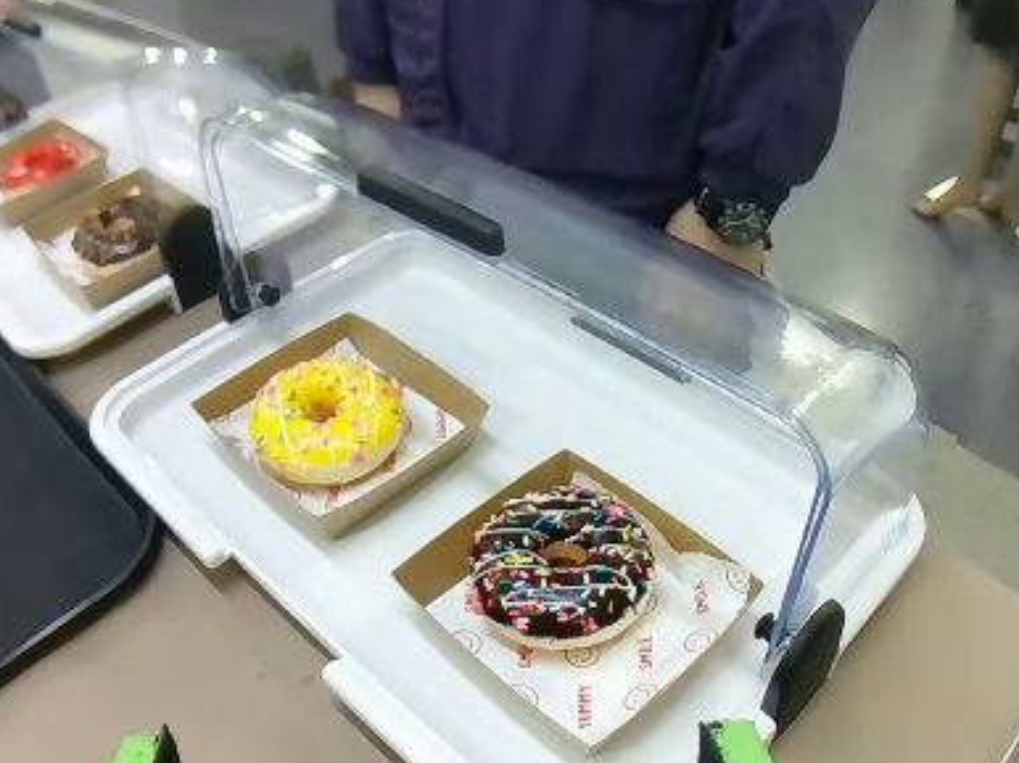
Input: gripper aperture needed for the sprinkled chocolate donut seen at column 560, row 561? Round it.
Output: 9 centimetres
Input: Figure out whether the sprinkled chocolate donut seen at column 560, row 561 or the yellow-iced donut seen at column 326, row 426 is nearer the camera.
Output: The sprinkled chocolate donut
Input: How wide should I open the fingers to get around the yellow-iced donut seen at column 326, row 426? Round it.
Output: 10 centimetres
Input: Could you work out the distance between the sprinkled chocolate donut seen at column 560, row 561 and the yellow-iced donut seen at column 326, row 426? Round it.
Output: 17 centimetres
